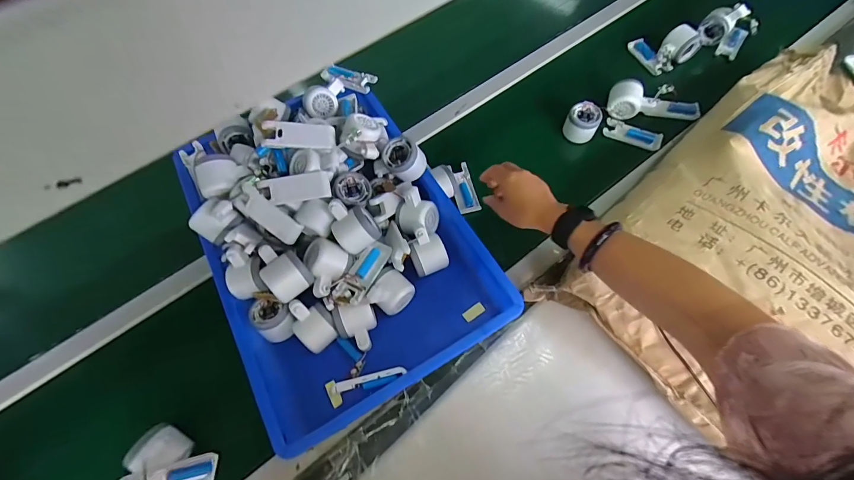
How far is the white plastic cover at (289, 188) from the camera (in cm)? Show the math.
Opposite edges: (258, 188), (329, 178)
Real size ≈ 10.5 cm
Size in pixels = √((329 − 258)² + (188 − 178)²) = 72 px
Focal length ≈ 360 px
Depth = focal length × real size ÷ size in pixels = 360 × 10.5 ÷ 72 = 52.5 cm
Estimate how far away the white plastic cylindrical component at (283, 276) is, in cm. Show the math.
Opposite edges: (273, 258), (300, 294)
Real size ≈ 6.3 cm
Size in pixels = √((300 − 273)² + (294 − 258)²) = 45 px
Depth = focal length × real size ÷ size in pixels = 360 × 6.3 ÷ 45 = 50.4 cm
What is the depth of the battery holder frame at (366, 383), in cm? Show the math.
Opposite edges: (330, 403), (404, 367)
Real size ≈ 11.2 cm
Size in pixels = √((404 − 330)² + (403 − 367)²) = 82 px
Depth = focal length × real size ÷ size in pixels = 360 × 11.2 ÷ 82 = 49.2 cm
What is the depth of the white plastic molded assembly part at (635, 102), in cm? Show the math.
Opposite edges: (606, 103), (698, 103)
Real size ≈ 17.8 cm
Size in pixels = 698 − 606 = 92 px
Depth = focal length × real size ÷ size in pixels = 360 × 17.8 ÷ 92 = 69.7 cm
